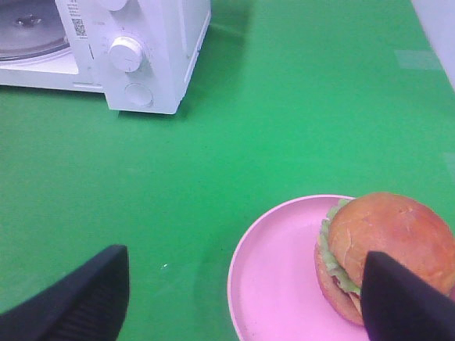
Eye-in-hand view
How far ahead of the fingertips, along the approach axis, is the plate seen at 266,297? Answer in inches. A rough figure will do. 8 in
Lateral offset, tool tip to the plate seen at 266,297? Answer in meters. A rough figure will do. right: 0.02 m
